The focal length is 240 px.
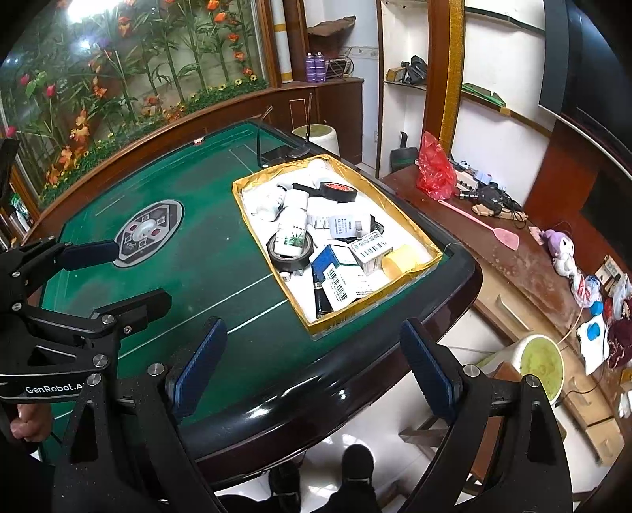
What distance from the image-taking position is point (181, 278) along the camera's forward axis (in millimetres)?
319

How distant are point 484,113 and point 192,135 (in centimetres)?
157.8

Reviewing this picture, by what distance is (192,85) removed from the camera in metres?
1.040

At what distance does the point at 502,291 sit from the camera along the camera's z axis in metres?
0.762

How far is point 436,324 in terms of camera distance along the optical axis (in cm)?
25.0

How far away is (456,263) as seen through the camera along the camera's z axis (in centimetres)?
28.4

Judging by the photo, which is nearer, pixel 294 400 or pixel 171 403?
pixel 171 403

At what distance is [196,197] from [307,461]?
0.933 metres

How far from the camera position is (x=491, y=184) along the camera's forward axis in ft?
2.968

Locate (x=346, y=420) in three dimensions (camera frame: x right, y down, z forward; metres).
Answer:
(0.034, 0.166, 0.209)

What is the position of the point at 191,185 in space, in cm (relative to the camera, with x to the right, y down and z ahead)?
(-28.1, -16.8, 49.4)

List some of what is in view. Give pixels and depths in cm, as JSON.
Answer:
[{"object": "tape roll", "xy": [290, 262], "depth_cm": 28.1}, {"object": "yellow-rimmed box", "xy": [356, 312], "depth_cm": 23.7}]

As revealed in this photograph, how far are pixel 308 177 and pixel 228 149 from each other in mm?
319

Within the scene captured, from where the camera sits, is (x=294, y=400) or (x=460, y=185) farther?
(x=460, y=185)

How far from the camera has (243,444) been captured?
174 mm

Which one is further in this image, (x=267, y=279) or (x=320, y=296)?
(x=267, y=279)

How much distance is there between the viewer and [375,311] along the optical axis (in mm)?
264

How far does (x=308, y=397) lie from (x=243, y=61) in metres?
1.676
